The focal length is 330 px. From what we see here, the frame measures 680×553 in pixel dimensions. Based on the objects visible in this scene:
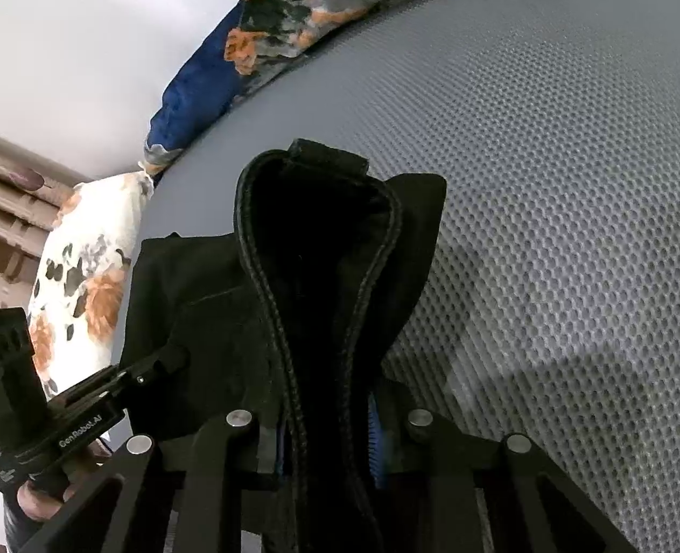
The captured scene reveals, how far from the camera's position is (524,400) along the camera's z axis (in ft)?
0.415

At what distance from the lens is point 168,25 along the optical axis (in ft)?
1.244

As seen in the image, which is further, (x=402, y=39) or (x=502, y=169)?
(x=402, y=39)

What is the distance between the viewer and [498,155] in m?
0.169

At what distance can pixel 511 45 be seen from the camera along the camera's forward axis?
17.8 centimetres

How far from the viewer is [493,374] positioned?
0.142 metres

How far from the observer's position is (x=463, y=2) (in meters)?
0.220

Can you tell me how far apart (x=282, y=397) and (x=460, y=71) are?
0.800ft

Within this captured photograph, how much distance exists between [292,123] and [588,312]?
0.322m

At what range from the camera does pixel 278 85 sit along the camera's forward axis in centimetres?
39.1

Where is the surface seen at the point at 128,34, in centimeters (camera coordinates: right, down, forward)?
(-37.0, -43.0, 38.3)

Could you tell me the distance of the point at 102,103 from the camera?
543 mm

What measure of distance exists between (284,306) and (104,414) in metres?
0.149

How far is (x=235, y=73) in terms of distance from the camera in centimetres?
38.5

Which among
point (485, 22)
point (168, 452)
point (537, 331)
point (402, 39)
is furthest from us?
point (402, 39)

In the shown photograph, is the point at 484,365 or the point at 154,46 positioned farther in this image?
the point at 154,46

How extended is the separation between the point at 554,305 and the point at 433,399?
2.96 inches

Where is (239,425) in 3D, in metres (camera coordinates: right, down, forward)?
(-0.025, 0.038, 0.076)

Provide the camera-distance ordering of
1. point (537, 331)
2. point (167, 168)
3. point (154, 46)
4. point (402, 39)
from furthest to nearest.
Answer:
1. point (167, 168)
2. point (154, 46)
3. point (402, 39)
4. point (537, 331)

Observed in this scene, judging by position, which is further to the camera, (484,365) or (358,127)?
(358,127)

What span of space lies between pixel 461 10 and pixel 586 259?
0.253m

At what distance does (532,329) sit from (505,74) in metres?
0.169

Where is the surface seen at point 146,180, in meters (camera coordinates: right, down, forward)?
(-0.439, -0.219, 0.647)
